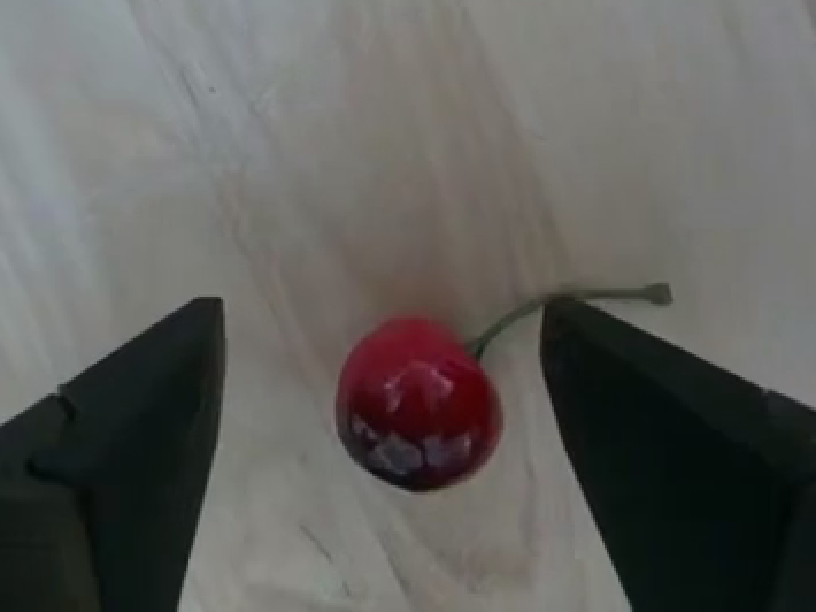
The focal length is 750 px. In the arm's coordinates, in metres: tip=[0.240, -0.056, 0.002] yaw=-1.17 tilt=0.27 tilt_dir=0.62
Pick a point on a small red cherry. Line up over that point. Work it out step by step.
Small red cherry: at (419, 406)
Where the gripper would land: (391, 335)
Gap right in the image: about 0.004 m
Gap up in the image: about -0.007 m
Image right, in the arm's axes = (cos(yaw), sin(yaw)) = (cos(-1.17), sin(-1.17)) = (0.390, -0.921)
Image up, in the arm's axes = (-sin(yaw), cos(yaw)) = (0.921, 0.390)
Move = gap right * image right + gap up * image up = 0.004 * (0.390, -0.921) + (-0.007) * (0.921, 0.390) = (-0.005, -0.006) m
Target = tip + move = (0.240, -0.056) + (-0.005, -0.006) = (0.235, -0.062) m
Length of the move = sqrt((-0.005)^2 + (-0.006)^2) = 0.008 m
Lined up already (within 0.02 m)? 0.008 < 0.02, so yes
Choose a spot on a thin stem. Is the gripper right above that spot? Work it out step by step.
Thin stem: at (624, 293)
Where the gripper would land: (391, 335)
Gap right in the image: about 0.036 m
Gap up in the image: about 0.005 m
Image right, in the arm's axes = (cos(yaw), sin(yaw)) = (cos(-1.17), sin(-1.17)) = (0.390, -0.921)
Image up, in the arm's axes = (-sin(yaw), cos(yaw)) = (0.921, 0.390)
Move = gap right * image right + gap up * image up = 0.036 * (0.390, -0.921) + 0.005 * (0.921, 0.390) = (0.019, -0.031) m
Target = tip + move = (0.240, -0.056) + (0.019, -0.031) = (0.259, -0.087) m
Length of the move = sqrt(0.019^2 + (-0.031)^2) = 0.036 m
Lined up (within 0.02 m)? 0.036 >= 0.02, so no
